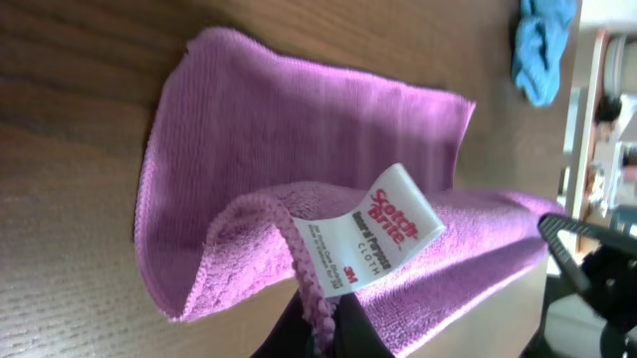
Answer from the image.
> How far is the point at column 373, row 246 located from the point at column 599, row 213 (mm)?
1356 millimetres.
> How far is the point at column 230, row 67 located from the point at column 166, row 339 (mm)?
142 millimetres.
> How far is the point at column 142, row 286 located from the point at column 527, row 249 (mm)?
275 millimetres.
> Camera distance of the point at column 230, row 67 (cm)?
16.6 centimetres.
